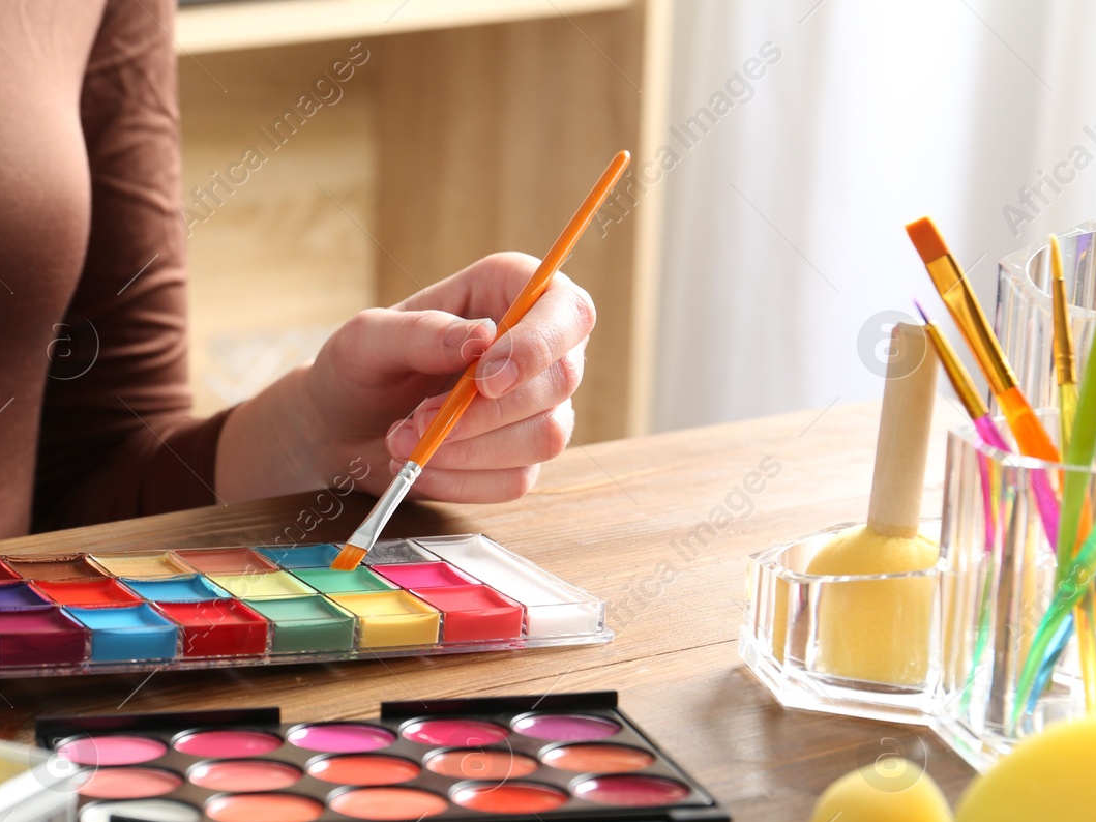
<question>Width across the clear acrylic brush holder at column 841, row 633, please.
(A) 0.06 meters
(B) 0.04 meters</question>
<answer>(A)</answer>
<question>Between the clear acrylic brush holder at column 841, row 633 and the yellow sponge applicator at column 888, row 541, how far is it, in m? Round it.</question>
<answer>0.03 meters.</answer>
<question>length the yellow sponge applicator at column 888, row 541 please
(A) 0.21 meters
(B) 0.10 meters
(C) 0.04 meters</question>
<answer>(B)</answer>
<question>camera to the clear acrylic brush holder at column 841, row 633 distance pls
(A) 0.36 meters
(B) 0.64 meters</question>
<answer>(B)</answer>
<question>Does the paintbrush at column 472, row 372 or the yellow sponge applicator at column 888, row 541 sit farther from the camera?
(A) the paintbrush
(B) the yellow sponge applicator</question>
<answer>(A)</answer>
